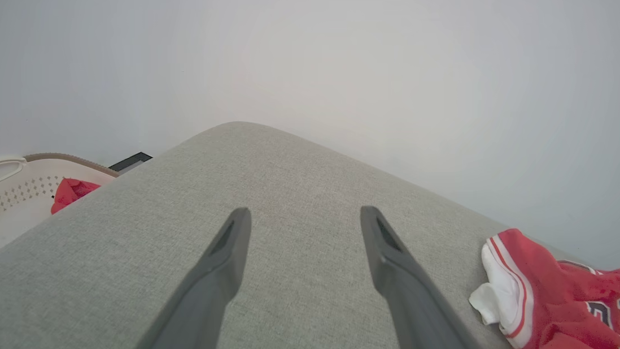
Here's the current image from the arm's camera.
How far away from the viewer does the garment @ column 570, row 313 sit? 8.5 inches.
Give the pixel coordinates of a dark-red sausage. The camera can't see the dark-red sausage from here.
